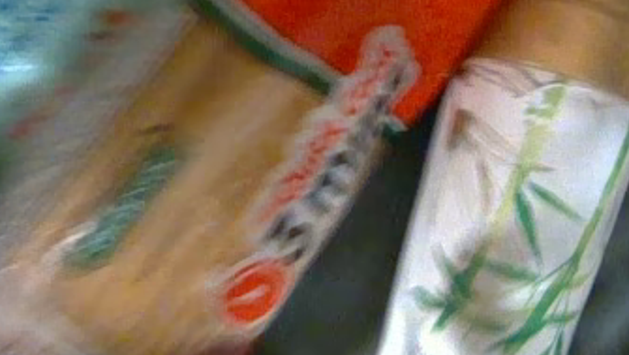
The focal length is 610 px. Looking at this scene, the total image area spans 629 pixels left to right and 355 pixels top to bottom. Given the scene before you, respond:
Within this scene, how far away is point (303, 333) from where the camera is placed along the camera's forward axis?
0.186m

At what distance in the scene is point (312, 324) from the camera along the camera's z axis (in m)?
0.186

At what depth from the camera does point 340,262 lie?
184mm

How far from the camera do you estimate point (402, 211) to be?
179 millimetres
